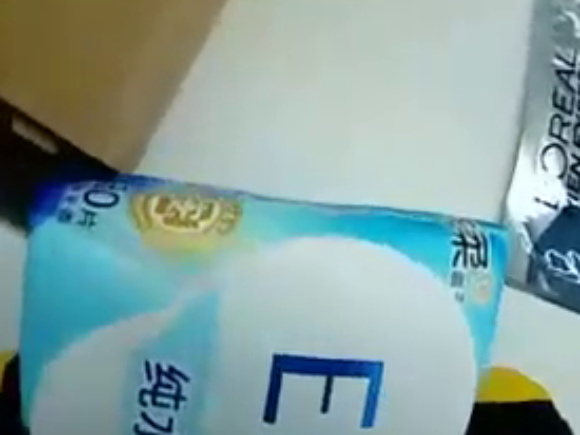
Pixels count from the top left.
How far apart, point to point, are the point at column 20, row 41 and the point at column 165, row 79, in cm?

6cm

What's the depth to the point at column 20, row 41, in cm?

4cm

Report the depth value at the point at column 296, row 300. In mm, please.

69mm

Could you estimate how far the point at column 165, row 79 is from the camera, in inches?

4in

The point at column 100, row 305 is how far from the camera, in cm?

7cm

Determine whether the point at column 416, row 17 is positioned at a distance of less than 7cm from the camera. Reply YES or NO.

NO

